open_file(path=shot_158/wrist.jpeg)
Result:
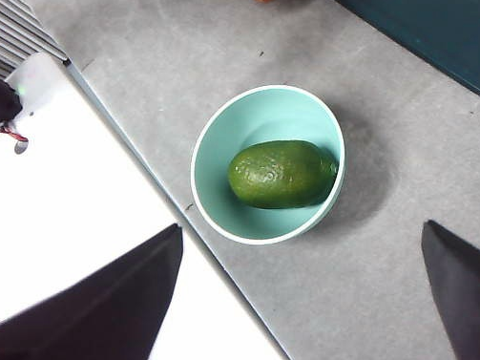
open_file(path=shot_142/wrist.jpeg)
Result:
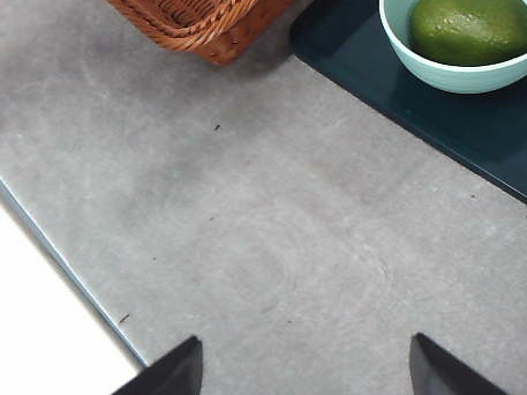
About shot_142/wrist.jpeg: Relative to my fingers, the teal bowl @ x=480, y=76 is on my right.
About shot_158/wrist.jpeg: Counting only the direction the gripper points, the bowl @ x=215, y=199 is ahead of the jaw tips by seven inches.
